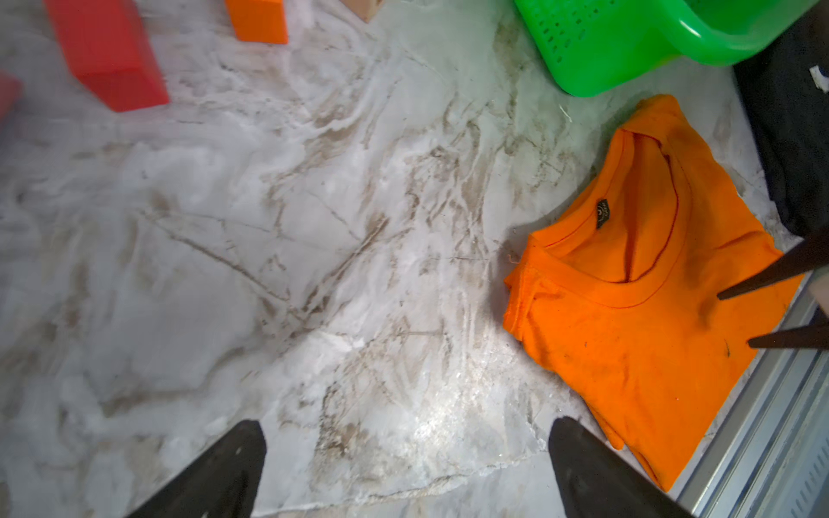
Measured left/right from the fingertips, the orange t-shirt at pixel (617, 315) sits 16 cm right.
Compared with the fingertips, the green basket at pixel (600, 40) sits off to the side by 13 cm right.
The remaining forward travel before the fingers are even with the orange t-shirt at pixel (617, 315) is 13 cm.
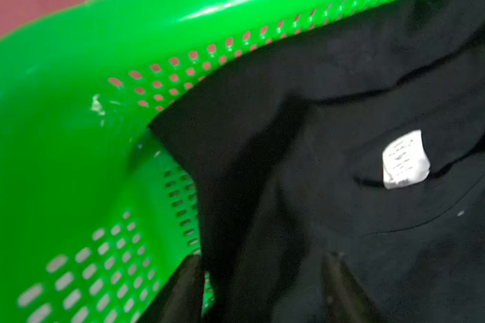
Measured left/right from the fingertips, the green basket at pixel (28, 258) sits 8 cm left.
Compared with the fingertips, the sticker at pixel (405, 160) sits off to the side by 8 cm right.
The remaining forward travel before the fingers are even with the sticker at pixel (405, 160) is 5 cm.
